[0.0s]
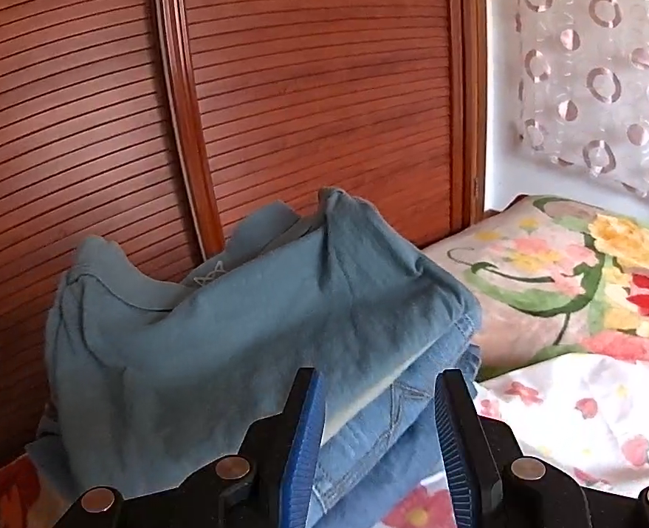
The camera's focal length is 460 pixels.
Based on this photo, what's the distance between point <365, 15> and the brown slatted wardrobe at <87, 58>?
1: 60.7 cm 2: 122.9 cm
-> 1
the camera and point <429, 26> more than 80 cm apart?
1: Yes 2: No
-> 1
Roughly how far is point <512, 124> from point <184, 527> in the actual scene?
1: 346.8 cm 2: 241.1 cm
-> 2
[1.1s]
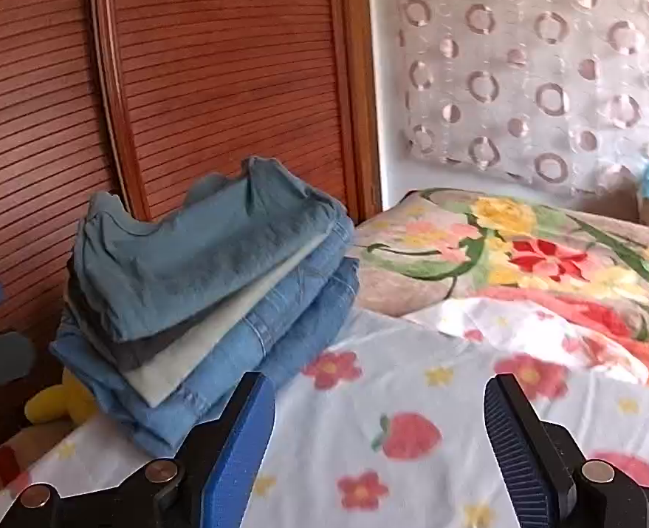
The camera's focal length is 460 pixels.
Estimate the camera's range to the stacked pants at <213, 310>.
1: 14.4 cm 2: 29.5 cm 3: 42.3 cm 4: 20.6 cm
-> 3
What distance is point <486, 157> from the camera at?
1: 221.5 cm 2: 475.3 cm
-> 1
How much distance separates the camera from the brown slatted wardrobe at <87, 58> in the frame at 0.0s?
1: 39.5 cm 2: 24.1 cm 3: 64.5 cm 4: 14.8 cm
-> 3
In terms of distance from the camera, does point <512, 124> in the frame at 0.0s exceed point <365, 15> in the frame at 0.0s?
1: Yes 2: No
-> 1
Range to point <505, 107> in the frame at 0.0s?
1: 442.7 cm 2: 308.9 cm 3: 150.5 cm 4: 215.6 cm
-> 4
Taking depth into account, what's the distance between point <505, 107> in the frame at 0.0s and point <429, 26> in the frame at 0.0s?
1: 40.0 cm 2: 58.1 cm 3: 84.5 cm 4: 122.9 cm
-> 4
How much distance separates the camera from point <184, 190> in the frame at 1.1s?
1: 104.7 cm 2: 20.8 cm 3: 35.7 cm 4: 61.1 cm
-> 1
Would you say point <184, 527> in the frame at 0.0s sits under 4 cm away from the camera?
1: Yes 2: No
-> 2
